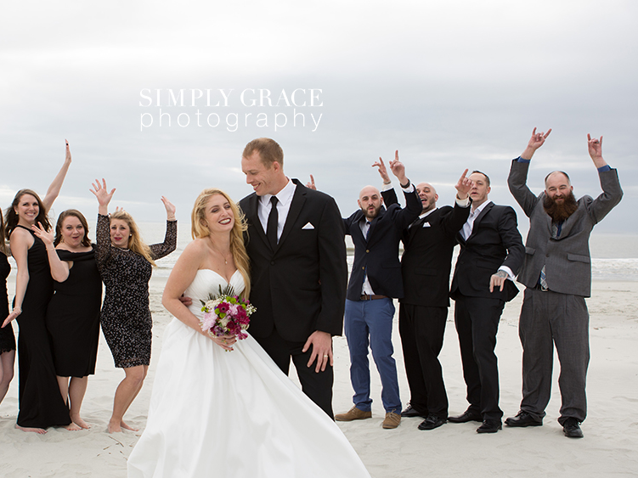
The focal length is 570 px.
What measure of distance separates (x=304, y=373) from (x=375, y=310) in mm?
2122

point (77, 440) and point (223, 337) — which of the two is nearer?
point (223, 337)

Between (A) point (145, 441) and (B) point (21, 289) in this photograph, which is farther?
(B) point (21, 289)

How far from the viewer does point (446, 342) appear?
37.1 feet

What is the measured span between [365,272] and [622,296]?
16.1m

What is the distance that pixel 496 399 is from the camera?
5627mm

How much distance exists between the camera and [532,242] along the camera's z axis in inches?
232

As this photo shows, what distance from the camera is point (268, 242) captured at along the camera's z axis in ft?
12.9

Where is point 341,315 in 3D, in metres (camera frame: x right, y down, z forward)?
(0.15, 0.52, 3.93)

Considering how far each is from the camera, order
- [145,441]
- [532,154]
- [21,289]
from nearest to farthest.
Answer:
1. [145,441]
2. [21,289]
3. [532,154]

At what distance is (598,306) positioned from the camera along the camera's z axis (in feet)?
54.9

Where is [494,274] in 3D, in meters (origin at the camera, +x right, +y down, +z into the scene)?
(1.64, 0.34, 5.64)

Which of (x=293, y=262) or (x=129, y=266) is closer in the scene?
(x=293, y=262)

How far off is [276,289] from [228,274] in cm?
34

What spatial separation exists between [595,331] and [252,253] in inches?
428

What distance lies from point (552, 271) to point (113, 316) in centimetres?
417

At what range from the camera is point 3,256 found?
5.15 meters

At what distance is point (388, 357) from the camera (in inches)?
233

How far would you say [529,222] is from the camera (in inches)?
232

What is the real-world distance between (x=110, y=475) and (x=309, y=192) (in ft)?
9.08

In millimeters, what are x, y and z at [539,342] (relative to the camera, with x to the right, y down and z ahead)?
(2064, 985, 5715)

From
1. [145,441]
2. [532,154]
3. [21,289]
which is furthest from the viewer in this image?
[532,154]

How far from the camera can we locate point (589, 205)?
5.63m
